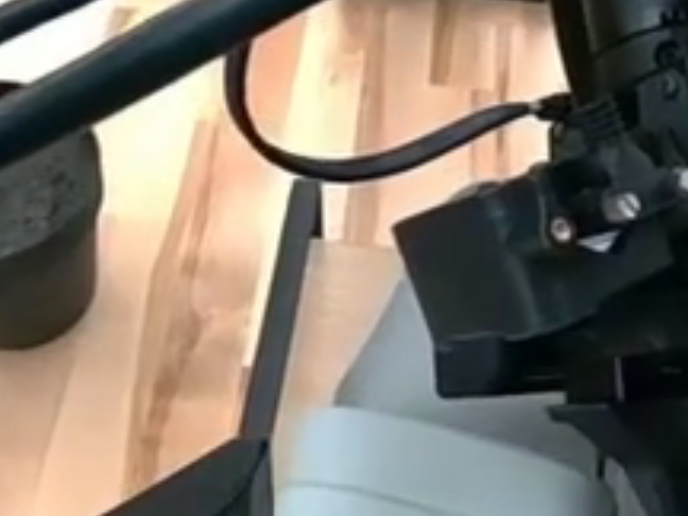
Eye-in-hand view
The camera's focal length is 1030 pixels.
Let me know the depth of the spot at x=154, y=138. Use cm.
Roughly 66.4 cm.
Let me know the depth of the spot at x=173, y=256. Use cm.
Roughly 60.8 cm.
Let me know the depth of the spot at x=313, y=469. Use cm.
Roughly 31.3 cm.
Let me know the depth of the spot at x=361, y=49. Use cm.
Roughly 71.7 cm.
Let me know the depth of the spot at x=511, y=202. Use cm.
Roughly 20.6 cm.
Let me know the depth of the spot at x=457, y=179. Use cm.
Roughly 64.4 cm.
